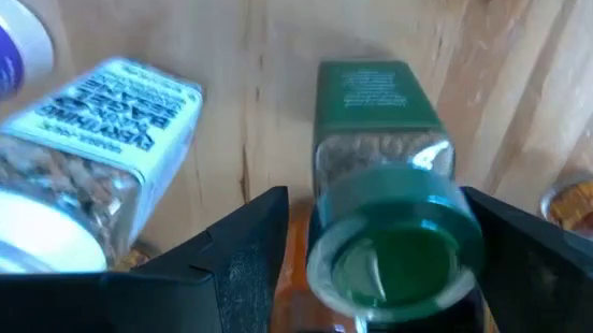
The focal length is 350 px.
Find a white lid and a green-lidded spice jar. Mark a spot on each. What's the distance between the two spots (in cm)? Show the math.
White lid: at (16, 19), depth ≈ 14.1 cm
Green-lidded spice jar: at (395, 240), depth ≈ 7.6 cm
Offset in the image plane ≈ 16.1 cm
Depth offset = 14.1 − 7.6 = 6.5 cm
Distance = √(offset in the image plane² + depth offset²) = √(16.1² + 6.5²) = 17.4 cm
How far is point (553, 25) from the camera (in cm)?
16.3
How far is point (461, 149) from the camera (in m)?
0.198
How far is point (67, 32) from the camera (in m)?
0.156
